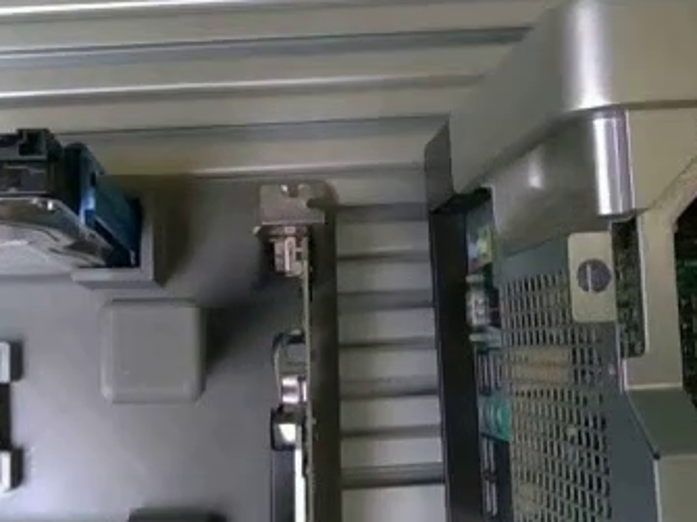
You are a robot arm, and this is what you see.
Which is the far one, point x=525, y=356 or point x=21, y=244? Tell me briefly. Answer: Of point x=525, y=356 and point x=21, y=244, the one farther from the camera is point x=525, y=356.
50 cm: is point x=159, y=159 farther than that from the camera? Reply YES or NO. Answer: NO
What's the range from the camera to point x=192, y=129? Report lengths in centimetres. Tell me briefly. Answer: The camera sees point x=192, y=129 at a depth of 37.7 cm.
Work out how far point x=598, y=308 is from the camera's viewpoint. Report lengths in centimetres. Tell me briefly. Answer: Point x=598, y=308 sits 22.8 cm from the camera.
Say which is more distant from the camera: point x=558, y=412 or point x=693, y=362. Tell me briefly. Answer: Of point x=558, y=412 and point x=693, y=362, the more distant from the viewpoint is point x=693, y=362.
